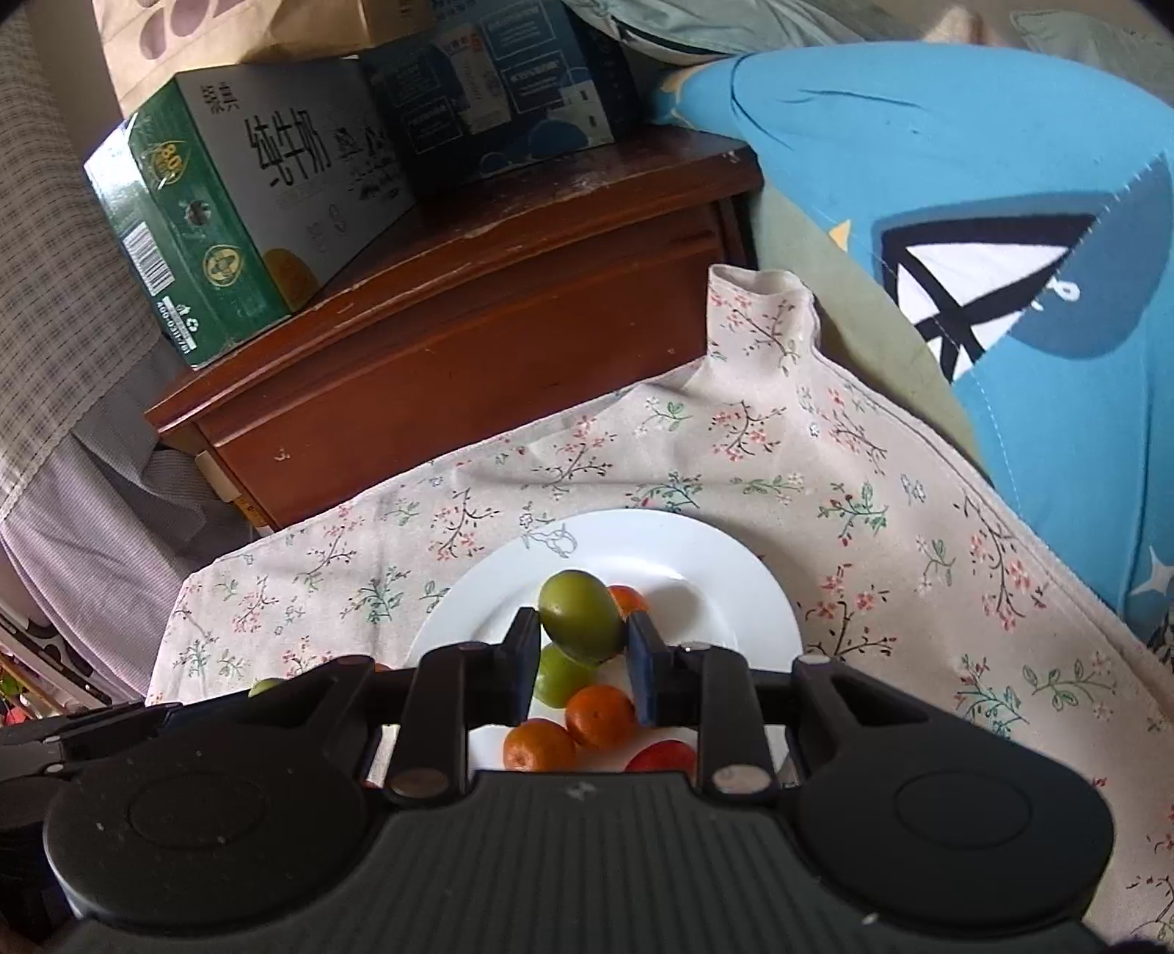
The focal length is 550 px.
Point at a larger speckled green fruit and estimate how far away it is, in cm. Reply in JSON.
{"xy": [577, 607], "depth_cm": 14.0}
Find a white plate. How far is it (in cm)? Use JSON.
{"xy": [706, 591], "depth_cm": 26.3}
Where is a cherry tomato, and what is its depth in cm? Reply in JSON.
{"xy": [662, 756], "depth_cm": 19.8}
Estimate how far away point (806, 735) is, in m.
0.075
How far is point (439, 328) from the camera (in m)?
0.347
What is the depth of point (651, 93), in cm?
43.0
